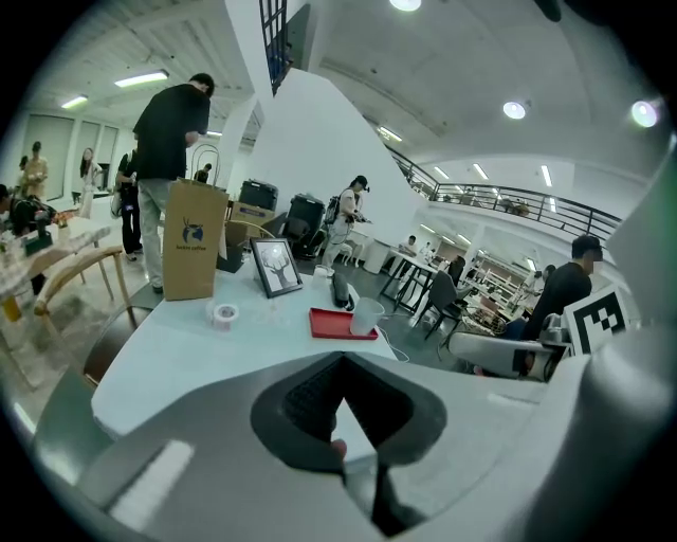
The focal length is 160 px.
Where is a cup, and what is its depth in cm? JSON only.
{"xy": [367, 317], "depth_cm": 41.8}
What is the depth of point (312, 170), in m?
2.713
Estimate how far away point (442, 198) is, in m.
4.269
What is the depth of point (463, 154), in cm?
296.5
